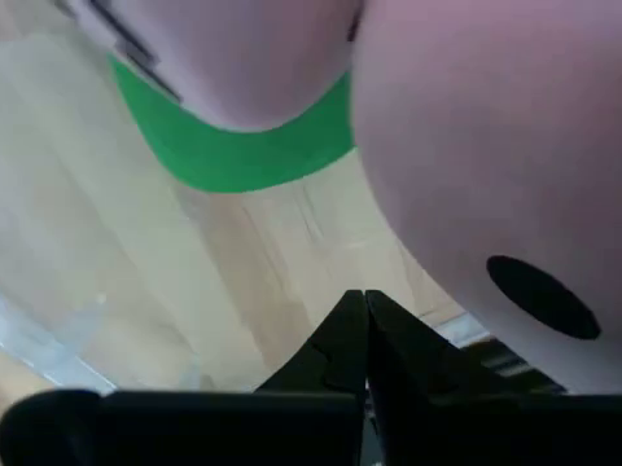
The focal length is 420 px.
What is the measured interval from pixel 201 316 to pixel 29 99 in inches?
6.30

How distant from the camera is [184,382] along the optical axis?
1.056ft

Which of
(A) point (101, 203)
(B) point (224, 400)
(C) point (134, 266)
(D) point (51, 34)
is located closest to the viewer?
(B) point (224, 400)

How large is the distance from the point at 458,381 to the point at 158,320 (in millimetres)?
263

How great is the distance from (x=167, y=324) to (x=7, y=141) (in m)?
0.143

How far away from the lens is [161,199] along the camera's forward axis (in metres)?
0.243

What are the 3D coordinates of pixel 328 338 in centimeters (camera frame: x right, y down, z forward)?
(0.3, 1.9, 7.6)

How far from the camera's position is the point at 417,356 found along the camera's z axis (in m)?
0.068

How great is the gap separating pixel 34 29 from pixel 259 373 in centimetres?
25.5

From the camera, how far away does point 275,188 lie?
0.810 feet

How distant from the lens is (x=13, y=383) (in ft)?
0.997

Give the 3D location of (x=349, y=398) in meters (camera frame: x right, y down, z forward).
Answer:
(0.003, 0.014, 0.036)

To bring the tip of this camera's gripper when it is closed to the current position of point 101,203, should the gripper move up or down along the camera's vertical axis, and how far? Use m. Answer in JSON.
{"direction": "up", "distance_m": 0.035}

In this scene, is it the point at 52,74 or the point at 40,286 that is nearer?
the point at 52,74

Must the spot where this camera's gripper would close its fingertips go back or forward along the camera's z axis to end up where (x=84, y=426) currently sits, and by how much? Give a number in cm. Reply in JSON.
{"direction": "back", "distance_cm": 7.2}

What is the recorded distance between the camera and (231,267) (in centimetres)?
27.2

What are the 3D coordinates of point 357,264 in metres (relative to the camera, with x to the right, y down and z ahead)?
(0.031, 0.021, 0.282)

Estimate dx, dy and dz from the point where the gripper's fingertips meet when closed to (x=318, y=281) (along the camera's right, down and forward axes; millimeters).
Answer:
(-9, 14, 177)

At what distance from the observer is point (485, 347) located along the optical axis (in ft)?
1.080

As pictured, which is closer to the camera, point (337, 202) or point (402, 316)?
point (402, 316)

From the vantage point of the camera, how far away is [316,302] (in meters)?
0.295

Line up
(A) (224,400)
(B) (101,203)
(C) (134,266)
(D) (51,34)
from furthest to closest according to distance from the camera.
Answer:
(C) (134,266), (B) (101,203), (D) (51,34), (A) (224,400)

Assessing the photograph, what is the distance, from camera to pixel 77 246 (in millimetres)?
252

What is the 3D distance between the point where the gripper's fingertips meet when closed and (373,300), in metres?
0.011

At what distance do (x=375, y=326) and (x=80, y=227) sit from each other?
8.62 inches

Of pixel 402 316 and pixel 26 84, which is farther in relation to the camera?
pixel 26 84

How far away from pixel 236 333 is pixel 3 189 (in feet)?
0.536
